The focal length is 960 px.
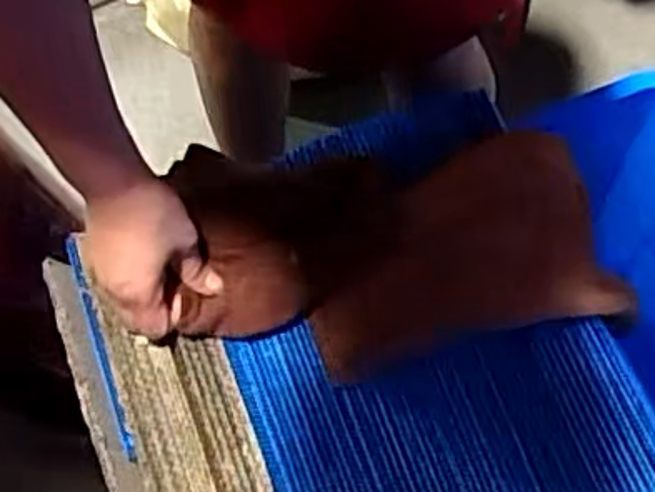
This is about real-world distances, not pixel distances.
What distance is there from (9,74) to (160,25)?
859 millimetres

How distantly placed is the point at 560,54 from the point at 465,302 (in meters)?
0.808

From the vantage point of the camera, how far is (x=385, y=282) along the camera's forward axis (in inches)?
26.48

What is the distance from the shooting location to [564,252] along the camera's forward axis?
71.5cm

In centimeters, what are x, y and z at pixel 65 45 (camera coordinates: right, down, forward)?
(-14.9, -11.4, 53.9)

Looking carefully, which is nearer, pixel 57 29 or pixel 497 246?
pixel 57 29

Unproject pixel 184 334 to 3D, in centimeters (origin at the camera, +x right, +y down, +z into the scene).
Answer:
(-9.8, 6.0, 64.9)

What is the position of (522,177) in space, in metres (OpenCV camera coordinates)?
(0.150, -0.053, 0.742)

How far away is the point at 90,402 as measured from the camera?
0.651 metres

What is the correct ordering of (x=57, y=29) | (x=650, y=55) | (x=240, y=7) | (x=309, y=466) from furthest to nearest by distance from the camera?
(x=650, y=55) → (x=240, y=7) → (x=309, y=466) → (x=57, y=29)

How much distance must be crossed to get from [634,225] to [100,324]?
0.614 metres

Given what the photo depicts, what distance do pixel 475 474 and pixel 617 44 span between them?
0.932 meters

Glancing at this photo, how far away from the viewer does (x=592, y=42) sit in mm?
1389

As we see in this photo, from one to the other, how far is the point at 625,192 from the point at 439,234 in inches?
15.02

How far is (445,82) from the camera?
0.899m

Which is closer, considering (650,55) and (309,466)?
(309,466)

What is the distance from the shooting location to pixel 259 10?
0.772 metres

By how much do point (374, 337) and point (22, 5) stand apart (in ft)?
1.029

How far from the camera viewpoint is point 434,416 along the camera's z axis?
25.40 inches

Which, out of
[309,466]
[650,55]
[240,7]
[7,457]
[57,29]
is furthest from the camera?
[650,55]

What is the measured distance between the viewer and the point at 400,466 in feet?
2.061

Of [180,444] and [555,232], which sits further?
[555,232]

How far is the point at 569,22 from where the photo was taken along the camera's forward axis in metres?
1.398
